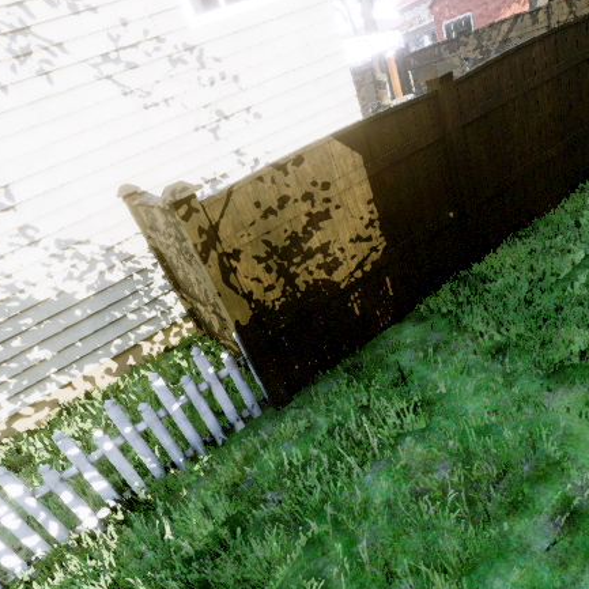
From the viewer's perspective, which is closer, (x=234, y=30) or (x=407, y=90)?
(x=234, y=30)

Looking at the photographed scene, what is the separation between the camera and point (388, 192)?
16.4ft

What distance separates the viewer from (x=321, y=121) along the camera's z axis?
7818 millimetres

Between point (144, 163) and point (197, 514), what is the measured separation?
493 centimetres

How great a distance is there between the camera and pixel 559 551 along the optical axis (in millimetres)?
2562

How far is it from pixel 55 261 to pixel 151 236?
1.39m

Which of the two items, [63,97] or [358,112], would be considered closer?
[63,97]

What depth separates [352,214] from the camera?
4.82 meters

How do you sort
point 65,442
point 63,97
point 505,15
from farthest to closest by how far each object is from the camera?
point 505,15 > point 63,97 > point 65,442

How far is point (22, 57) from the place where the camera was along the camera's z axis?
567cm

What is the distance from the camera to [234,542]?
3.42m

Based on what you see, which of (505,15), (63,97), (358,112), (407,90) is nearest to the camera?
(63,97)

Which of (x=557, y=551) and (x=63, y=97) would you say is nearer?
(x=557, y=551)

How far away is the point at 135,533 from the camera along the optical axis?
3921 mm

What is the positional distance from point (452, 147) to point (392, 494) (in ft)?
13.2

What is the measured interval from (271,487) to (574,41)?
6.92 m

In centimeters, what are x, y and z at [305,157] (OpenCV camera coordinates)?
(11, -135, 441)

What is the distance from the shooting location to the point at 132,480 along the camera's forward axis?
4.26 metres

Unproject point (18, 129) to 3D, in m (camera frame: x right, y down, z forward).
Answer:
(-3.50, -2.07, 5.76)

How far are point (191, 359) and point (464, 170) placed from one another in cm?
448

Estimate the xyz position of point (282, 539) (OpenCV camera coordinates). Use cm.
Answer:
(-9, 184, 317)

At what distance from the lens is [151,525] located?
3.87 metres

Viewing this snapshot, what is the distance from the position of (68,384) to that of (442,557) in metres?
5.92
